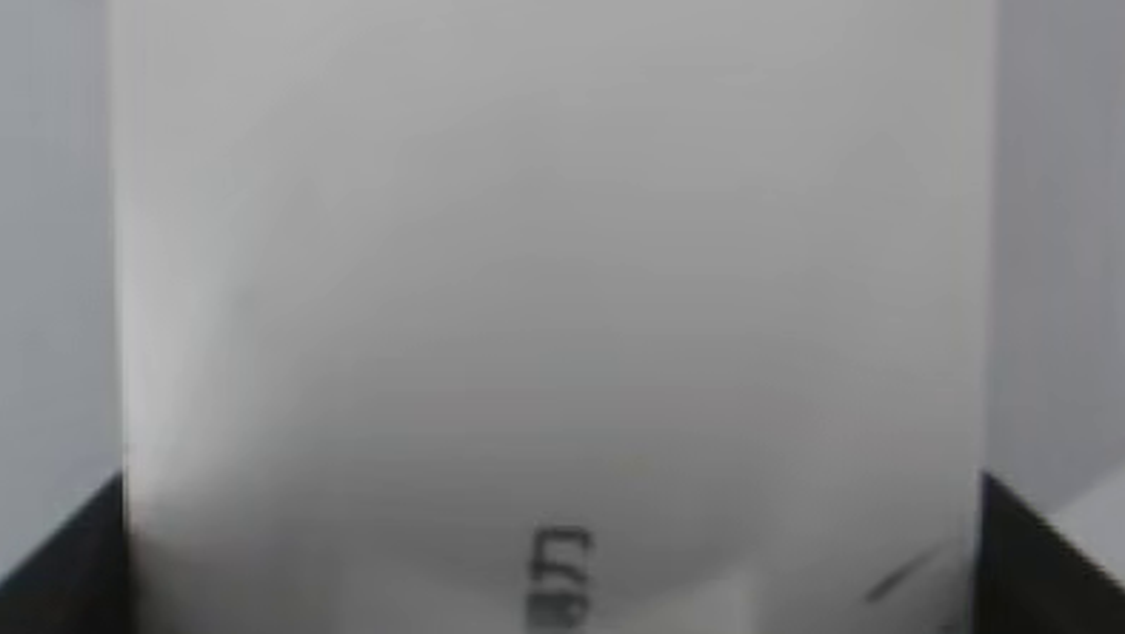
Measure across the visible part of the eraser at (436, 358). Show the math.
Physical size: about 6.1 cm
Edges: (121, 358), (986, 358)
Size in the image = 986 - 121 = 865 px
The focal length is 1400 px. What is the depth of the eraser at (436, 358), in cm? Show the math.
Distance from the camera = focal length * physical size / size in the image = 1400 * 6.1 / 865 = 9.9 cm
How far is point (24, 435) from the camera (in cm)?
13.7
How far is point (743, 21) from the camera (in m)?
0.095
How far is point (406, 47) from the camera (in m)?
0.095
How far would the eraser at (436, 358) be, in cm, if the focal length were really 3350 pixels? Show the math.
Distance from the camera = focal length * physical size / size in the image = 3350 * 6.1 / 865 = 23.6 cm
